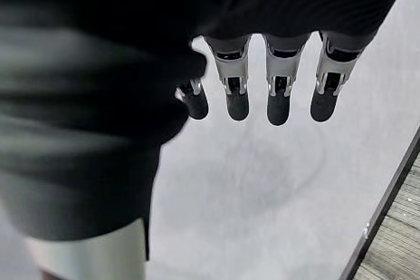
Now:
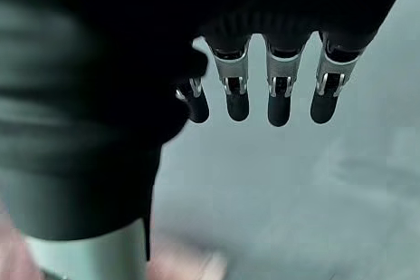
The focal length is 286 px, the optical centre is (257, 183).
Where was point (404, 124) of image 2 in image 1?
[227, 191]
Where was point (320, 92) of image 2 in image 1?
on the gripper
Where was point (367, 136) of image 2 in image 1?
[193, 199]
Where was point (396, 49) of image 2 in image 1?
[210, 130]
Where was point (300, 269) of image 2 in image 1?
out of view
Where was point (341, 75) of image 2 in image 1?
on the gripper
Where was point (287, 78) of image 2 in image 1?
on the gripper
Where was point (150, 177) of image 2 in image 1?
on the gripper
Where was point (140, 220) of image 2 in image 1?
on the gripper
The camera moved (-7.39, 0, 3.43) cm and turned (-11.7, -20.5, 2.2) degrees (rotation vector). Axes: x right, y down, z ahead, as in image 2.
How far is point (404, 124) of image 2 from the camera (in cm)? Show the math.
In image 1: (227, 191)
Lens distortion: small
Corrected for the turn = (227, 191) rotated by (11.7, 20.5, -2.2) degrees = (331, 130)
Parallax in x = 331 - 404 = -73 px
Pixels from centre = 331 - 257 = 74 px
Depth = (focal length * move right - pixels from centre * move ahead) / parallax = (286 * (-7.39) - 74 * 3.43) / (-73) = (-2113.54 - 253.82) / (-73) = -2367.36 / (-73) = 32.4 cm
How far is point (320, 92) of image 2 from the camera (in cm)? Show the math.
In image 1: it moves with the camera, so can't triangulate
Estimated depth ~ 14.6 cm
